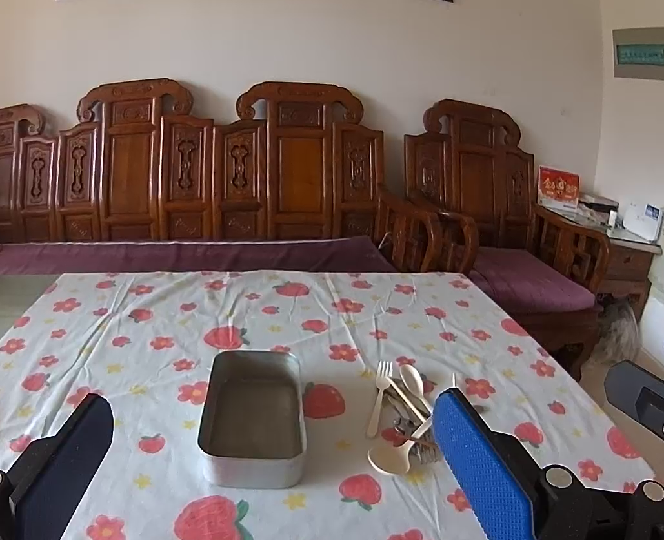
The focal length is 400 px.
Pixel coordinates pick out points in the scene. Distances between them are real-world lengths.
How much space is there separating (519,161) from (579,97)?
2.112ft

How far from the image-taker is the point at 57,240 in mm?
1411

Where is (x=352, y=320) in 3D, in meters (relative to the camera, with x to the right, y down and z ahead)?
(0.042, 0.100, 0.789)

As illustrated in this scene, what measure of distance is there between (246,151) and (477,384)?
4.165ft

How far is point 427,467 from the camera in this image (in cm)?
44.7

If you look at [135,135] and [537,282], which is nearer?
[537,282]

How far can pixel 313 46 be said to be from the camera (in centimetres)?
148.5

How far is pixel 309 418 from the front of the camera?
0.52m

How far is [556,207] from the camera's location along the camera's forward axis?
178.0 cm

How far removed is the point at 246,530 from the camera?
0.34 m

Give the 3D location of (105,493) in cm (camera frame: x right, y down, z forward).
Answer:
(-24.7, 25.4, 34.1)

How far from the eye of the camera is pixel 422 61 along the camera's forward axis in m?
1.57

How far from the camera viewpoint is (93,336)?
0.63 metres

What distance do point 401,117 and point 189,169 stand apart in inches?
36.72

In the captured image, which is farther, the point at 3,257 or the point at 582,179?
the point at 582,179

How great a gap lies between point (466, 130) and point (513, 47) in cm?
56.5

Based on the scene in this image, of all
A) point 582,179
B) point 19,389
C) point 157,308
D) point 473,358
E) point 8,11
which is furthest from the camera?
point 582,179

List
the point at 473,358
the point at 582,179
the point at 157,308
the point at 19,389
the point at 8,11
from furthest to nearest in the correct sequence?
the point at 582,179 → the point at 8,11 → the point at 157,308 → the point at 473,358 → the point at 19,389

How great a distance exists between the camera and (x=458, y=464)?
9.7 cm

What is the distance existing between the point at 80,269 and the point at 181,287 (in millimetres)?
590

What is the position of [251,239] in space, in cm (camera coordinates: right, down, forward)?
(-32.2, -12.1, 156.9)

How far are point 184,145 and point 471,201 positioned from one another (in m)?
1.26
